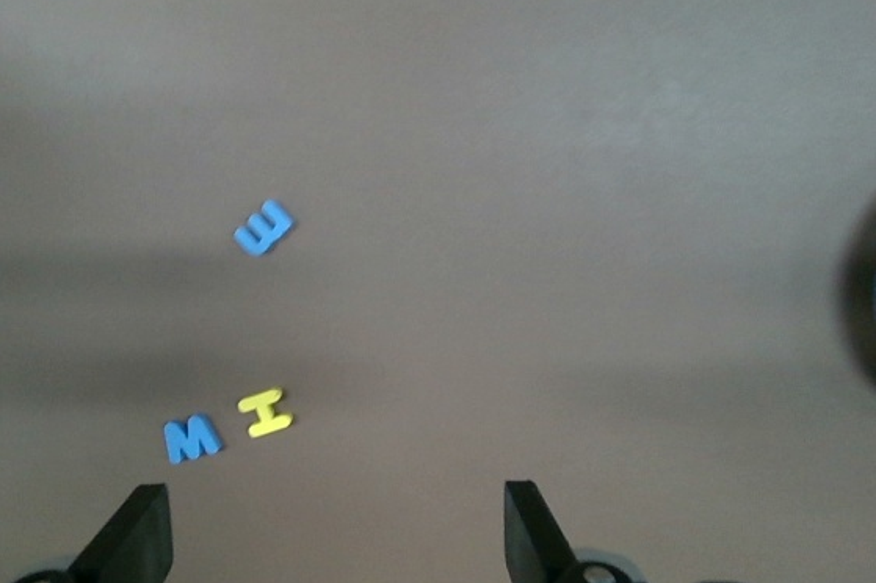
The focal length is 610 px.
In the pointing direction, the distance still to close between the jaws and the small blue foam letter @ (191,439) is 0.270 m.
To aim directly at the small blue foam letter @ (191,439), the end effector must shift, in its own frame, down.
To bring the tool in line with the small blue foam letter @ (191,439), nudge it left.
